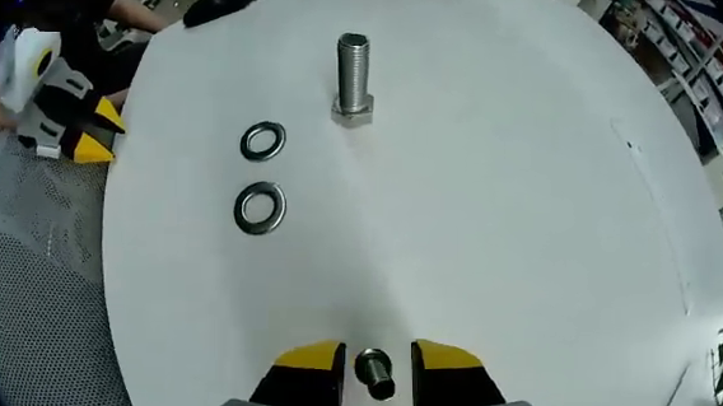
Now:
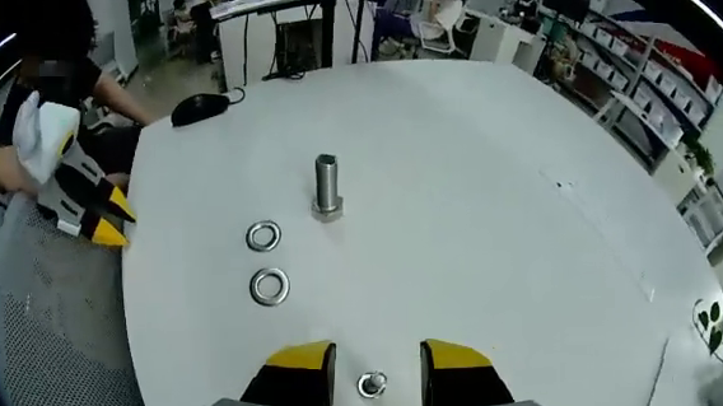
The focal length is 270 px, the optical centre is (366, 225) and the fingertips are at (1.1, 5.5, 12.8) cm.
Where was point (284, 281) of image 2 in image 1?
[279, 202]
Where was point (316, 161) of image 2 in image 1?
[339, 41]
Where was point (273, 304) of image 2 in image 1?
[261, 232]
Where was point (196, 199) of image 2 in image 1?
[194, 100]
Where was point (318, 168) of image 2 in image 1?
[342, 50]
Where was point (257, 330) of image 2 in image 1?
[238, 265]
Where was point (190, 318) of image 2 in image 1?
[165, 245]
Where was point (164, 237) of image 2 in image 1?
[156, 147]
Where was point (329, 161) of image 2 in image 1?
[357, 41]
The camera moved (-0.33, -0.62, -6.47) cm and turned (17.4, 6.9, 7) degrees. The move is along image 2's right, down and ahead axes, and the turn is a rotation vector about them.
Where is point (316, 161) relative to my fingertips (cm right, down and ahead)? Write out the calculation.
Match in image 1: (339, 41)
Lens distortion: too large to triangulate
Estimated depth ~ 22.0 cm
Right of the camera ~ -4.3 cm
Down from the camera ~ -5.4 cm
From the fingertips = (right, down, depth) - fingertips = (-4.3, -5.4, 22.0) - (1.1, 5.5, 12.8) = (-5.4, -10.9, 9.2) cm
Is that point where the fingertips would close? no
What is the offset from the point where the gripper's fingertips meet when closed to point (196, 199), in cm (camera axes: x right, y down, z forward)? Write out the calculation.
Match in image 1: (194, 100)
Lens distortion: too large to triangulate
Estimated depth ~ 27.1 cm
Right of the camera ~ -20.1 cm
Down from the camera ~ -3.1 cm
From the fingertips = (right, down, depth) - fingertips = (-20.1, -3.1, 27.1) - (1.1, 5.5, 12.8) = (-21.2, -8.6, 14.3) cm
Is that point where the fingertips would close? no
